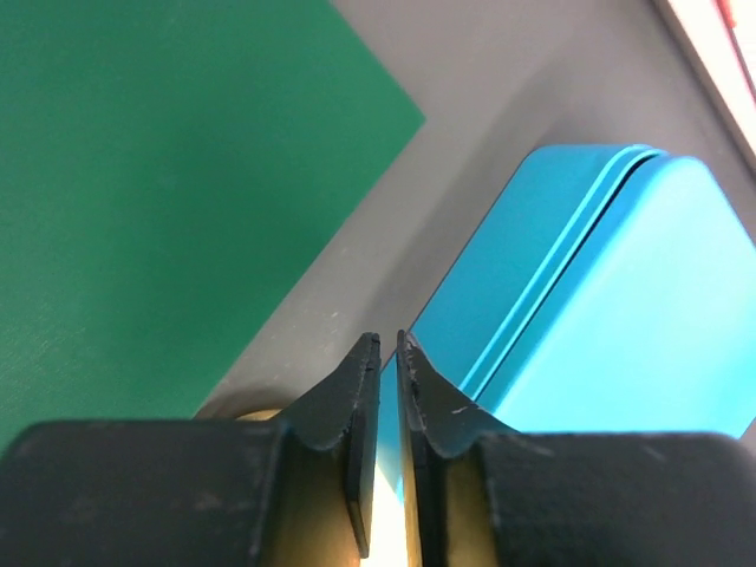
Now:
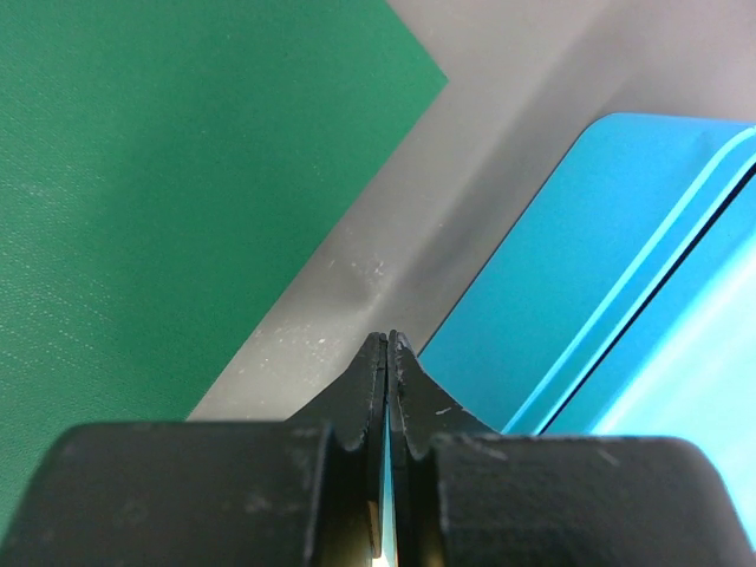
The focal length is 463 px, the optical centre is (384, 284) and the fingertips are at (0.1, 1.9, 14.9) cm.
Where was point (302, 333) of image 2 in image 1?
[320, 307]
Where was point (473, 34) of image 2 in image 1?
[441, 88]
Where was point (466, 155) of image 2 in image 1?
[437, 177]
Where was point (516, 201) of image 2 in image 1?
[474, 216]
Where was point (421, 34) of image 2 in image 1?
[403, 83]
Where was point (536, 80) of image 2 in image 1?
[487, 123]
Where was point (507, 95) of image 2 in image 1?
[467, 132]
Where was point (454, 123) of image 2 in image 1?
[429, 152]
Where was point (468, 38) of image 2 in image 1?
[438, 90]
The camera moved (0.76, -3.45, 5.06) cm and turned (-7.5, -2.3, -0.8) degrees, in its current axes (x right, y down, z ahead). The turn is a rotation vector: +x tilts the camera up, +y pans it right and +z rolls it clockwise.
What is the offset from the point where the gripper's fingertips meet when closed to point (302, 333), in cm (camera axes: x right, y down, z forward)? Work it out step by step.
Match in image 1: (320, 307)
Lens distortion: small
Corrected for the turn = (320, 307) rotated by (7.5, 2.3, 0.8) degrees = (339, 246)
Shift in y = 246 - 333 = -87 px
Pixels from centre = 246 - 284 = -38 px
Depth = (focal length * move down - pixels from centre * move ahead) / shift = (463 * (-3.45) - (-38) * 5.06) / (-87) = (-1597.35 - (-192.28)) / (-87) = -1405.07 / (-87) = 16.2 cm
Right of the camera = (x - centre x) * depth / focal length = (302 - 384) * 16.2 / 463 = -2.9 cm
Down from the camera = (y - centre y) * depth / focal length = (333 - 284) * 16.2 / 463 = 1.7 cm
From the fingertips = (right, down, depth) - fingertips = (-2.9, 1.7, 16.2) - (0.1, 1.9, 14.9) = (-3.0, -0.2, 1.3) cm
Between the fingers? maybe
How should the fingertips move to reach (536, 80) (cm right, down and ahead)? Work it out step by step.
Match in image 1: (487, 123)
Lens distortion: small
Corrected for the turn = (487, 123) rotated by (7.5, 2.3, 0.8) degrees = (516, 51)
Shift in y = 51 - 80 = -29 px
Pixels from centre = 51 - 284 = -233 px
Depth = (focal length * move down - pixels from centre * move ahead) / shift = (463 * (-3.45) - (-233) * 5.06) / (-29) = (-1597.35 - (-1178.98)) / (-29) = -418.37 / (-29) = 14.4 cm
Right of the camera = (x - centre x) * depth / focal length = (536 - 384) * 14.4 / 463 = 4.7 cm
Down from the camera = (y - centre y) * depth / focal length = (80 - 284) * 14.4 / 463 = -6.3 cm
From the fingertips = (right, down, depth) - fingertips = (4.7, -6.3, 14.4) - (0.1, 1.9, 14.9) = (4.6, -8.2, -0.5) cm
Between the fingers? no
